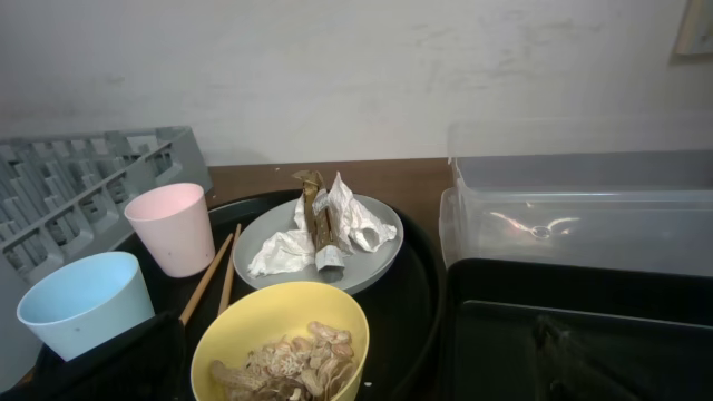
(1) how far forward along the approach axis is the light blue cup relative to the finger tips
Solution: About 0.110 metres
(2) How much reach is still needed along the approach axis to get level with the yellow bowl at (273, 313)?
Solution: About 0.159 metres
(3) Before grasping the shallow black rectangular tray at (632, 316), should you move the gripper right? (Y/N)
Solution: Y
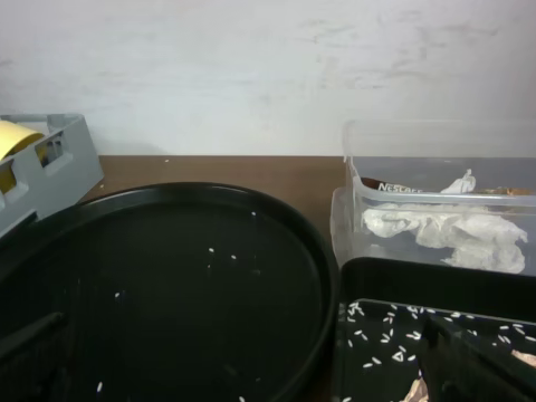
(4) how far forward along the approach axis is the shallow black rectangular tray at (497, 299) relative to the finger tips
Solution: About 0.161 metres
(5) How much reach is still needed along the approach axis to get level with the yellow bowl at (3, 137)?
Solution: About 0.342 metres
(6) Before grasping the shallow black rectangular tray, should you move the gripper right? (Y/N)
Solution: Y
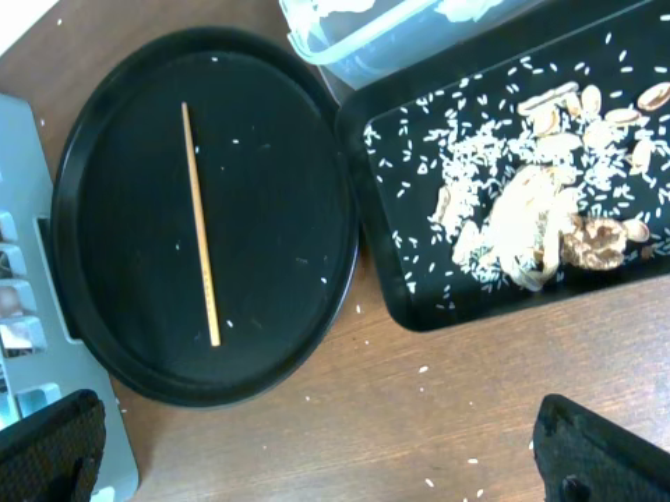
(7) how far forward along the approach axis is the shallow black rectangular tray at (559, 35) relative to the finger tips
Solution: About 0.284 metres
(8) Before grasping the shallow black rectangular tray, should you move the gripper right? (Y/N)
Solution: Y
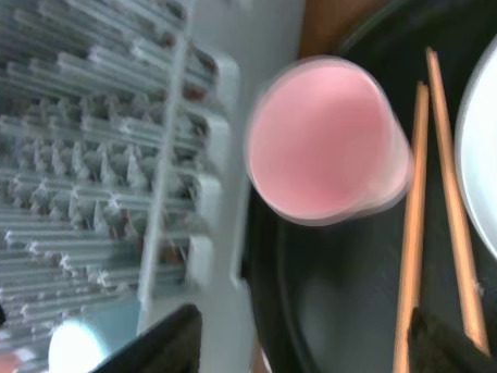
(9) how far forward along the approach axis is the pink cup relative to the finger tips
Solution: About 0.090 metres
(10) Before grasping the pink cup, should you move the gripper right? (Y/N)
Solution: Y
